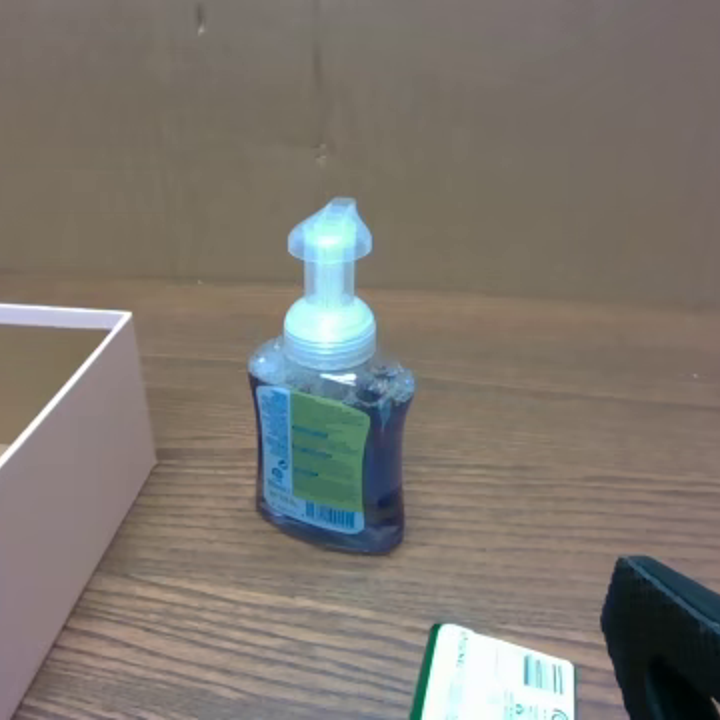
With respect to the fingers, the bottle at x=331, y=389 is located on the right.
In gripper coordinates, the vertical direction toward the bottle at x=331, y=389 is down.
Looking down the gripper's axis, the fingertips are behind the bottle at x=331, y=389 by 19 centimetres.
